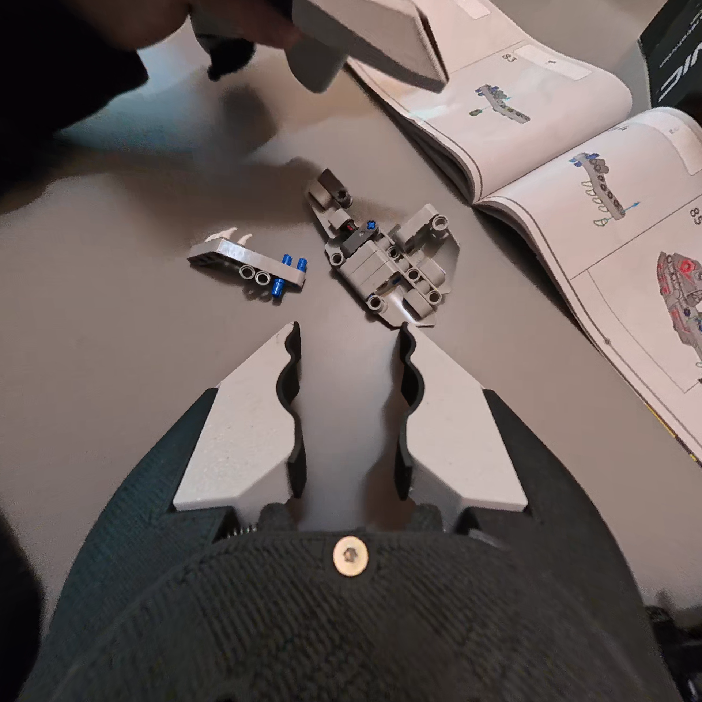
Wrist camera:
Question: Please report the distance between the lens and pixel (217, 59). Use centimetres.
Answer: approx. 17.7cm

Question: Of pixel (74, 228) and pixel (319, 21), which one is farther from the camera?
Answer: pixel (74, 228)

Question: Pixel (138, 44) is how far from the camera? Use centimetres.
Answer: approx. 14.8cm

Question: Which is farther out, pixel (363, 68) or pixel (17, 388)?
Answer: pixel (363, 68)

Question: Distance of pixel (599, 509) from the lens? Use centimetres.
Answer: approx. 13.3cm

